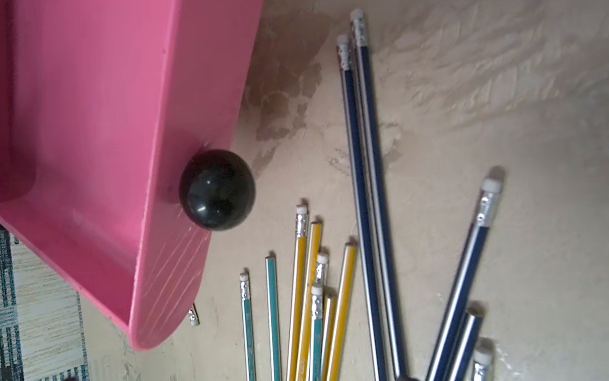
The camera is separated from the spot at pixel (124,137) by 18.0 centimeters.
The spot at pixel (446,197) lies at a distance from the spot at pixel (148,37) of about 16.0 centimeters.
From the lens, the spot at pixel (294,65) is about 24.4 centimeters away.
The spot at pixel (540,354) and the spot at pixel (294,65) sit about 19.3 centimeters from each other.
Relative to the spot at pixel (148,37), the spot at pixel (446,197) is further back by 3.0 centimeters.
